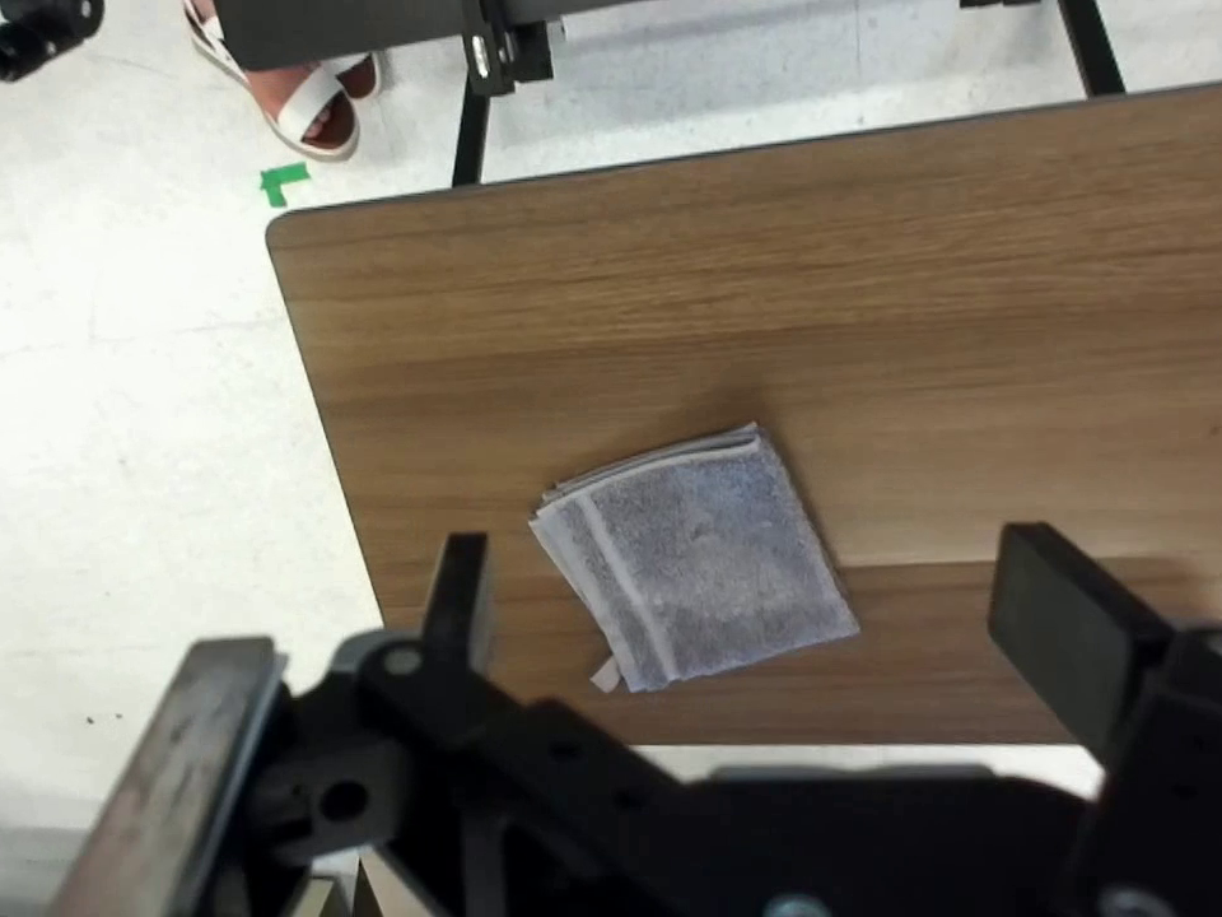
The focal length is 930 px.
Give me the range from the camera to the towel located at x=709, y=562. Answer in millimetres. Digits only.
610
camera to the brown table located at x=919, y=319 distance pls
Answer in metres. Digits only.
0.547
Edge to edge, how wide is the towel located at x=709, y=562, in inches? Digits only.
6.5
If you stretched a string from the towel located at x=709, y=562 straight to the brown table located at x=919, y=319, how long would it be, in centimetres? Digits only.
19.9
